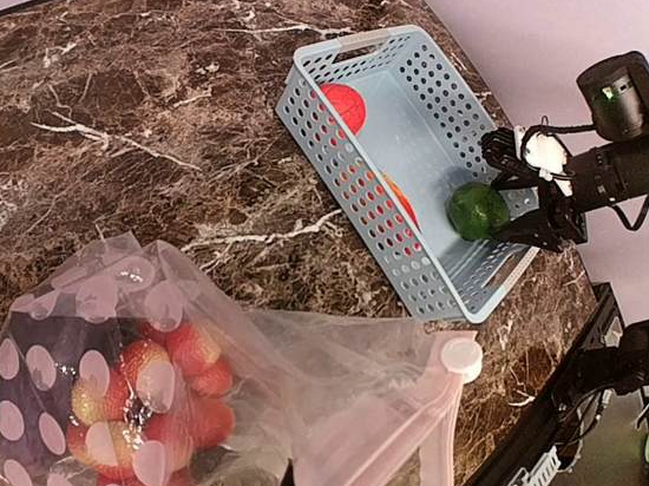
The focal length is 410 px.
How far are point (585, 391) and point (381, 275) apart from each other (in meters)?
0.38

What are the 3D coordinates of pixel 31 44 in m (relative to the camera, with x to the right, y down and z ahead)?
(-0.300, -0.212, 0.308)

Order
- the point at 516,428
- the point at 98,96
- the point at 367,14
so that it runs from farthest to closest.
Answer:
the point at 367,14 > the point at 516,428 > the point at 98,96

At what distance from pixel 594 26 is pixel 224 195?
622mm

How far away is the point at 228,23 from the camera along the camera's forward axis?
42.1 cm

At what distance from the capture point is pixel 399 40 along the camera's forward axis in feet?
1.42

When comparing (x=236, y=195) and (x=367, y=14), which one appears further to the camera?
(x=367, y=14)

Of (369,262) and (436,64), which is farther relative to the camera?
(436,64)

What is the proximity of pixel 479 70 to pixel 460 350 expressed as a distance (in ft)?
2.32

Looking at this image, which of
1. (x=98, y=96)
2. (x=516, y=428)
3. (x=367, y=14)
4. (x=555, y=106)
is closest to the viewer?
(x=98, y=96)

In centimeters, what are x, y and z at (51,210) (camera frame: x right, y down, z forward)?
(-22.7, -2.9, 28.4)

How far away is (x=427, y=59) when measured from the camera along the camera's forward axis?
453mm

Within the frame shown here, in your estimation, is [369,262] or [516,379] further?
[516,379]

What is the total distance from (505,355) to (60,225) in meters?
0.50

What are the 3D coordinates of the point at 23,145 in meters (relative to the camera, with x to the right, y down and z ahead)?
(-0.267, -0.090, 0.284)

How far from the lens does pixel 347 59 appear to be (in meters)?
0.41

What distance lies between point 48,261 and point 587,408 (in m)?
0.71

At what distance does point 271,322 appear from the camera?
33.1cm

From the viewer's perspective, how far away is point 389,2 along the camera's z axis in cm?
57.7

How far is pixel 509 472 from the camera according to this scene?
1.346ft

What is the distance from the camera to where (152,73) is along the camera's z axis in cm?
36.0

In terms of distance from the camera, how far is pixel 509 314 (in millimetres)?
479

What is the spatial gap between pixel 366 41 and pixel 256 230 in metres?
0.23
